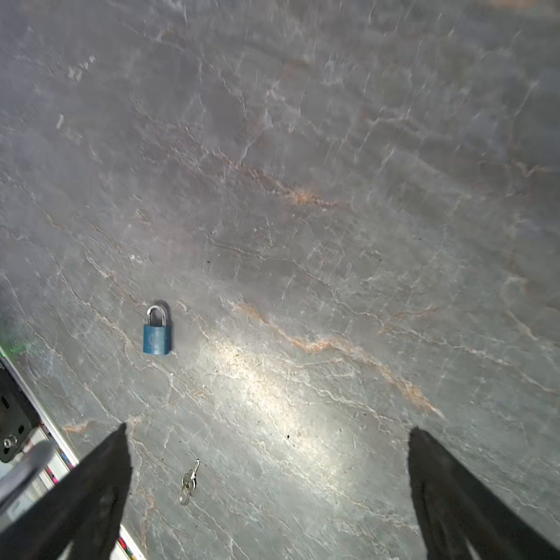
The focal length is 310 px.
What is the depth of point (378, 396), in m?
0.24
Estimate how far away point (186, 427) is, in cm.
29.4
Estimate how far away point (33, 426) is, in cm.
34.6
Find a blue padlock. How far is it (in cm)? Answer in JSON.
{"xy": [158, 335], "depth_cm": 28.8}
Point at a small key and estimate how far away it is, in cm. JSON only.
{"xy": [189, 481], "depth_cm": 29.4}
